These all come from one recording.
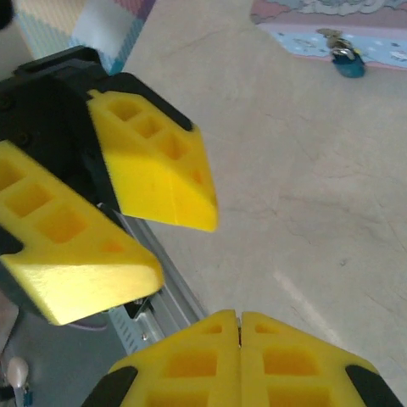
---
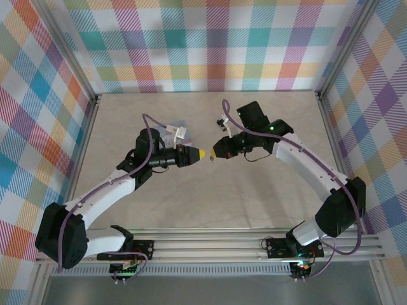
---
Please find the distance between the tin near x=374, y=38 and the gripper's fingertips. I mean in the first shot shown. 0.255 m
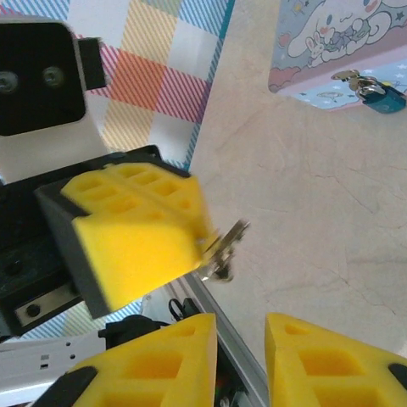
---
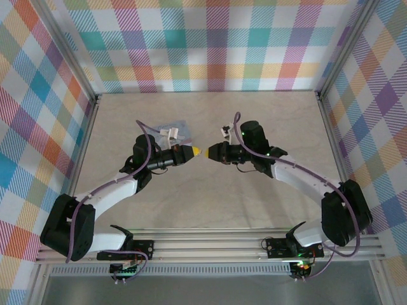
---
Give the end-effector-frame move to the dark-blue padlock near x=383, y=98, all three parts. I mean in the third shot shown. right by 0.118 m, then up by 0.031 m, then forward by 0.210 m
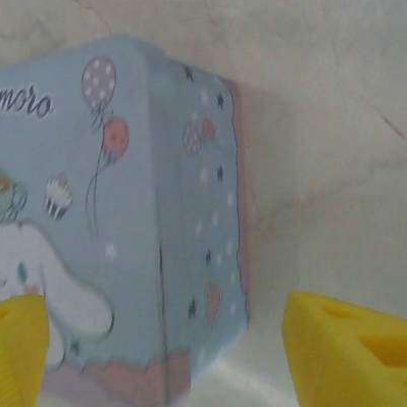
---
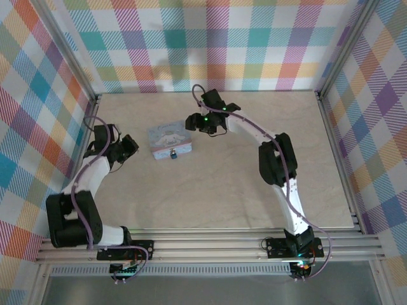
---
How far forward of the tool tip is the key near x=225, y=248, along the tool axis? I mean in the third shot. 0.019 m
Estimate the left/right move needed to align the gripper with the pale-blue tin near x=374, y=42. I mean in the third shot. right by 0.091 m
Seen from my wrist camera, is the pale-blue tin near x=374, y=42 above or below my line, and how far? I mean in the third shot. up by 0.073 m
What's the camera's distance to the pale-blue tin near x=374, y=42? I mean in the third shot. 0.221 m
